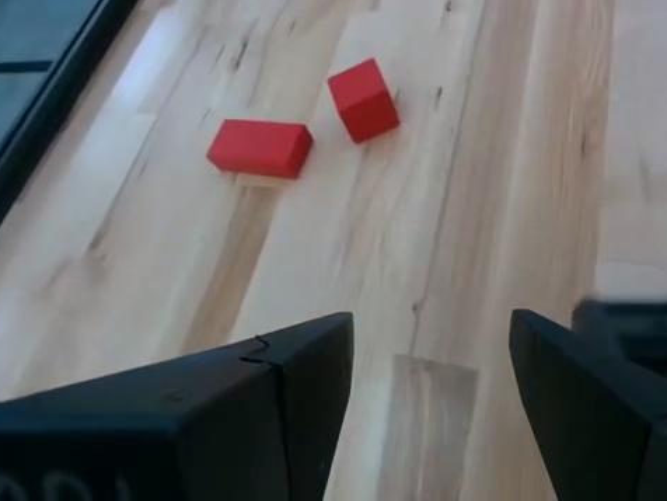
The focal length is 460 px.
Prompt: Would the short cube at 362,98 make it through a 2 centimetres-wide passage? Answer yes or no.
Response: No.

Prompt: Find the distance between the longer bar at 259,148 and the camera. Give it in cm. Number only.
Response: 27.3

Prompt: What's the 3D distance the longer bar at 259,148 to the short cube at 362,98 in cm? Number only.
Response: 7.1

